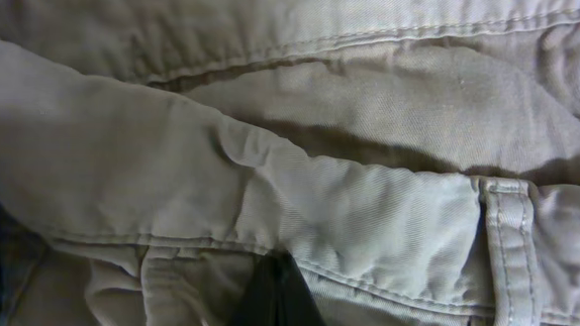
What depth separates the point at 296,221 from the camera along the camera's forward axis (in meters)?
0.093

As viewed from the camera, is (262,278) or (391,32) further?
(391,32)

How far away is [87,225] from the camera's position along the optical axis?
9.1 cm

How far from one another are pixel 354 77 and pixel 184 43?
0.056 m

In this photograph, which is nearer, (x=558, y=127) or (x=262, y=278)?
(x=262, y=278)

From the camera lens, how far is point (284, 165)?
9.6cm

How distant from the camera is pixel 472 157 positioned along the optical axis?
0.101 metres

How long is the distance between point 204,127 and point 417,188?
0.065 m

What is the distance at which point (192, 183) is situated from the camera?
0.093 m

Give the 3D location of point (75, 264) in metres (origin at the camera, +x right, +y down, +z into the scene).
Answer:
(-0.065, 0.031, 0.097)

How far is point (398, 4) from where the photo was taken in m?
0.106

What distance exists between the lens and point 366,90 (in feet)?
0.337

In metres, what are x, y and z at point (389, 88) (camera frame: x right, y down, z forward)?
(0.031, -0.023, 0.103)

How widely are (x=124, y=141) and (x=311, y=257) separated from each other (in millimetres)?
62

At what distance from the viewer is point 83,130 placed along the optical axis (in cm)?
9.0

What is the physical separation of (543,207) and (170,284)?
11.3 cm

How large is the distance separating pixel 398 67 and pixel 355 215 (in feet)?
0.162

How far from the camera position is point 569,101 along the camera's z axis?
0.102 meters

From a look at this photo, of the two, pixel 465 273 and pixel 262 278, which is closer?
pixel 262 278

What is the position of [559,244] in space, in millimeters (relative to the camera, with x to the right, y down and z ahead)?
(80, 24, 99)

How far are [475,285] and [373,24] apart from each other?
8.6 cm
